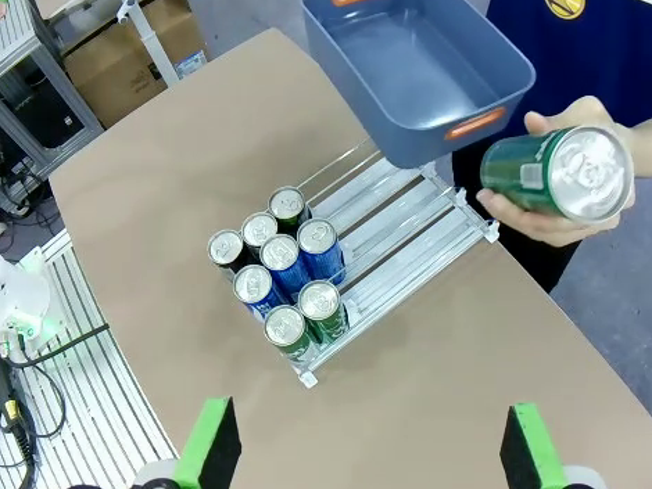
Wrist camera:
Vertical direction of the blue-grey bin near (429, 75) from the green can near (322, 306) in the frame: up
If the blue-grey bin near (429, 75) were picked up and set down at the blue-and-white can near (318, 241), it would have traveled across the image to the left.
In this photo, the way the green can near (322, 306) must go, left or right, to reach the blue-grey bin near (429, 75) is right.
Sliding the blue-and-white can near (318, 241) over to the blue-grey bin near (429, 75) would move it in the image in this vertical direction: up.
